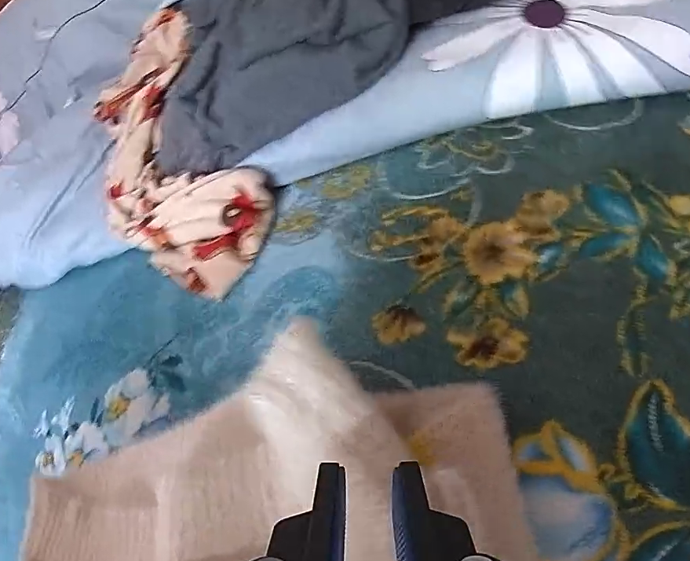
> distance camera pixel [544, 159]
~26.1 cm
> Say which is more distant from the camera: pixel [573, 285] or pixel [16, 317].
pixel [16, 317]
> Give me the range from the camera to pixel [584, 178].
~24.2 cm
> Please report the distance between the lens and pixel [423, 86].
~31.4 cm
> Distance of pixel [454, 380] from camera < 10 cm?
no
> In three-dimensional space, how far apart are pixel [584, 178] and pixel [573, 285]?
~6.8 cm
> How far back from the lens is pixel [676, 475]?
~15.1 cm
